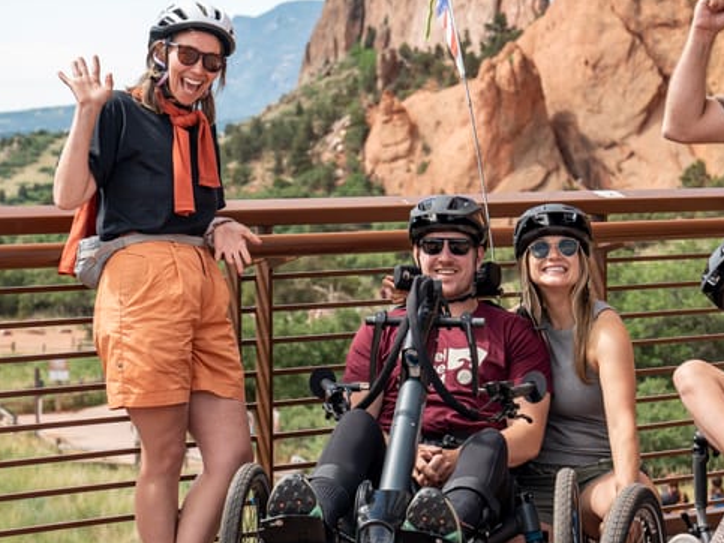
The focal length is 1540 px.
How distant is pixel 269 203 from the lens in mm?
5023

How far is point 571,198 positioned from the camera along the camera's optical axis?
543 cm

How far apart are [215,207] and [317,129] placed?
242 ft

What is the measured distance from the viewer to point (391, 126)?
208ft

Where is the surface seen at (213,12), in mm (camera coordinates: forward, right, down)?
(4554, -439, -765)

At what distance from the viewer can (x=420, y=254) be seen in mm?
4554

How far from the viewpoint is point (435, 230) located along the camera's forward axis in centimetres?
450

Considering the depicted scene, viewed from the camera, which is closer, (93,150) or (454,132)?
(93,150)

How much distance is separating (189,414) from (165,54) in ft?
3.62

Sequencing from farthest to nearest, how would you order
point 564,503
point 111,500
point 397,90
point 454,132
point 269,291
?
point 397,90
point 454,132
point 111,500
point 269,291
point 564,503

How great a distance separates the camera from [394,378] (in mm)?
4522

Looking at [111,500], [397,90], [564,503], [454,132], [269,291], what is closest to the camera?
[564,503]

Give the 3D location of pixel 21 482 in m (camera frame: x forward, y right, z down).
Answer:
(30.04, -6.61, 4.09)

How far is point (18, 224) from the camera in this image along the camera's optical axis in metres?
4.72

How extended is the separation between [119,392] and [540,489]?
1.27 m

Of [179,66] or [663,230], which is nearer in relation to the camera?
[179,66]

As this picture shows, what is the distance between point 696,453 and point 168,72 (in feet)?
6.13

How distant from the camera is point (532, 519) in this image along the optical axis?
4234mm

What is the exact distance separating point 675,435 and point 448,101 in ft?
119

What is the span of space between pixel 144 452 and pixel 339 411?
62 centimetres

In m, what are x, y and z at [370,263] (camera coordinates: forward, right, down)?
(44.56, 0.26, -0.24)

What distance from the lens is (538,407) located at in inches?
175

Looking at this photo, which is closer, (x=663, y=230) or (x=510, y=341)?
(x=510, y=341)
